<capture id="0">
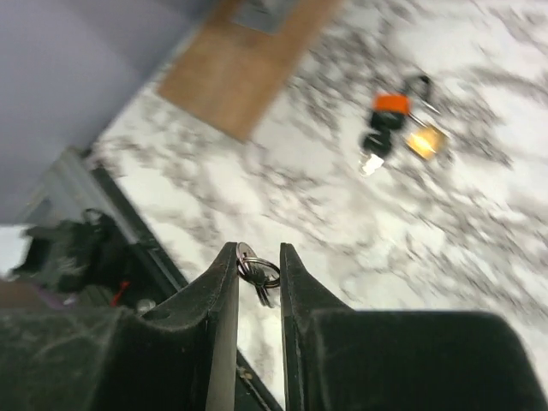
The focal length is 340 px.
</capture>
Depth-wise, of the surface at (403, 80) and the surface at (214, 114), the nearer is the surface at (403, 80).
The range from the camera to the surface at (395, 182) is 16.1 inches.
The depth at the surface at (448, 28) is 17.3 inches.
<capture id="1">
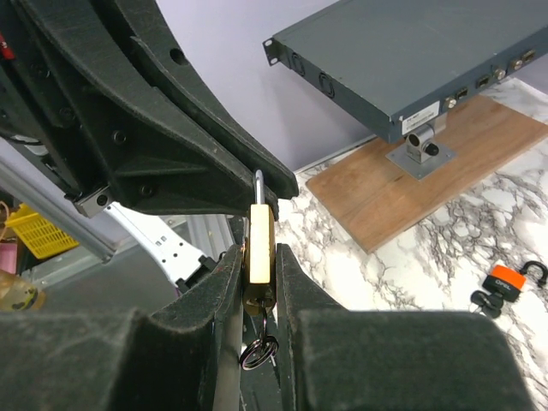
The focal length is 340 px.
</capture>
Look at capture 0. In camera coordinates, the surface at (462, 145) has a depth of 15.5 inches.
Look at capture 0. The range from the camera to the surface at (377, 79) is 18.0 inches.
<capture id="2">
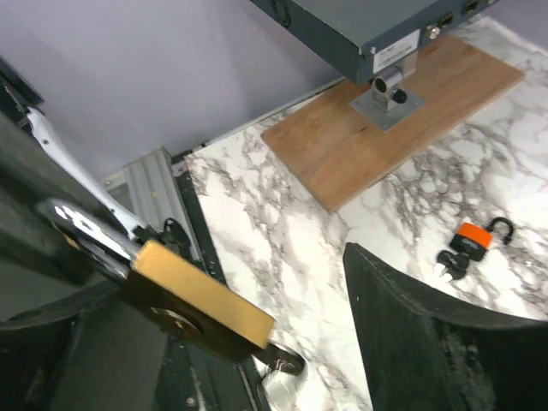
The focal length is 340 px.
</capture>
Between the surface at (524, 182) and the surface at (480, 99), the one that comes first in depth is the surface at (524, 182).
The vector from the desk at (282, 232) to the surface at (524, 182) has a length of 15.1 inches.
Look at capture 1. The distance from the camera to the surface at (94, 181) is 6.4 inches.
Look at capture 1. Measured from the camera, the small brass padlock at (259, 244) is 4.6 inches away.
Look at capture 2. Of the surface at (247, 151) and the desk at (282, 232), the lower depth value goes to the desk at (282, 232).
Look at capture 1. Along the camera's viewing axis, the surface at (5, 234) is 69.9 inches out.
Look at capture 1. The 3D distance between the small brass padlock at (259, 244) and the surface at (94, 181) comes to 3.9 inches.
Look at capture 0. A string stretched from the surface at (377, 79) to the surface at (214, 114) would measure 9.8 inches.
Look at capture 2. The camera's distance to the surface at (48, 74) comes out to 20.0 inches.
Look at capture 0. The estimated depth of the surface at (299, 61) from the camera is 19.7 inches.
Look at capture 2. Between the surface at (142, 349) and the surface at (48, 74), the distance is 22.3 inches.
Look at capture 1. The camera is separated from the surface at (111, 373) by 1.3 inches.
